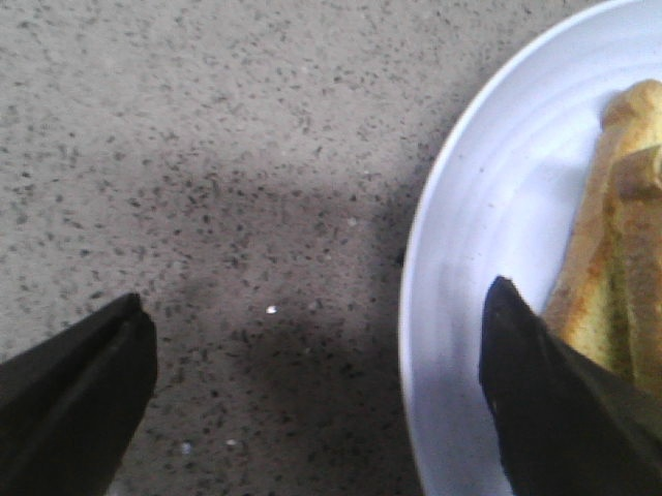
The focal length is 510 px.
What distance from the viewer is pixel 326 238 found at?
16.2cm

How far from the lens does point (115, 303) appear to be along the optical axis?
0.299 ft

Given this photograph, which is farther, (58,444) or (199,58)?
(199,58)

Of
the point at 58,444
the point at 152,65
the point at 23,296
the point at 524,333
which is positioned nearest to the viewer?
the point at 58,444

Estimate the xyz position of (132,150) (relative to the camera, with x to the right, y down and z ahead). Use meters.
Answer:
(-0.063, -0.024, 0.161)

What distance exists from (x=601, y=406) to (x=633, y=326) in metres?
0.072

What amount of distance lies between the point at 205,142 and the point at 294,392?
0.083 metres

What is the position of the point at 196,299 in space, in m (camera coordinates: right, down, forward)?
(-0.041, 0.022, 0.153)

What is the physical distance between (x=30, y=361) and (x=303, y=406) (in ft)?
0.297

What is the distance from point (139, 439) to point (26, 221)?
0.237ft

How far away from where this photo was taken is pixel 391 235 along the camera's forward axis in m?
0.164

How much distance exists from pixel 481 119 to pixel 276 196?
66 millimetres

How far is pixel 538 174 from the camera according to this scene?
16.7cm

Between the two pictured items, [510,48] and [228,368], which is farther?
[510,48]

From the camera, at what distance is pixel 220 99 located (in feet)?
0.554

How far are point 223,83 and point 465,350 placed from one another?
0.115 meters

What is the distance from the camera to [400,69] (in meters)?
0.179

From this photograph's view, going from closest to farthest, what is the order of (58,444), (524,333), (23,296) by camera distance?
(58,444)
(524,333)
(23,296)

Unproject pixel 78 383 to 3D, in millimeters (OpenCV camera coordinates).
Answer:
(-37, 23, 75)

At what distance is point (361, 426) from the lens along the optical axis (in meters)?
0.149

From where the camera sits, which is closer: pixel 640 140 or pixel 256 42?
pixel 640 140

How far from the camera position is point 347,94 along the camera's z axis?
0.174 metres

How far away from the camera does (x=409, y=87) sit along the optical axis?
0.178 meters
